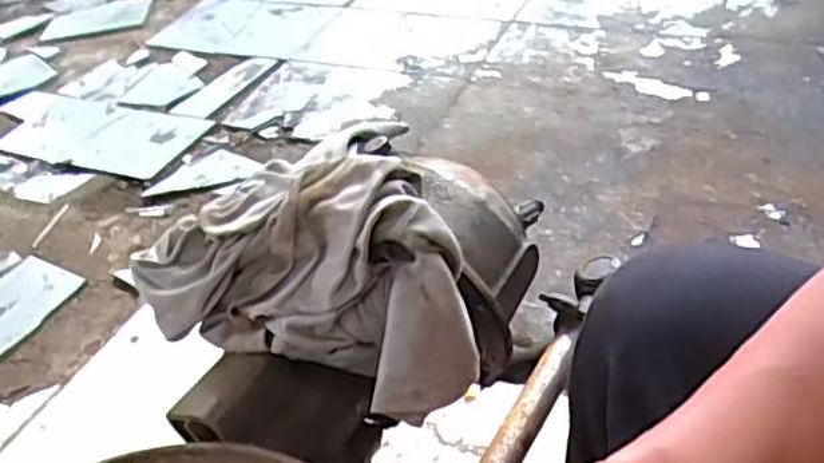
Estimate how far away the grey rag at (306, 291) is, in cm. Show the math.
Opposite edges: (165, 339), (440, 216)
Physical size ≈ 19.5 cm
Size in pixels = √((440 − 165)² + (339 − 216)²) = 301 px
Focal length ≈ 780 px
Distance from the camera = focal length × physical size / size in pixels = 780 × 19.5 / 301 = 50.5 cm
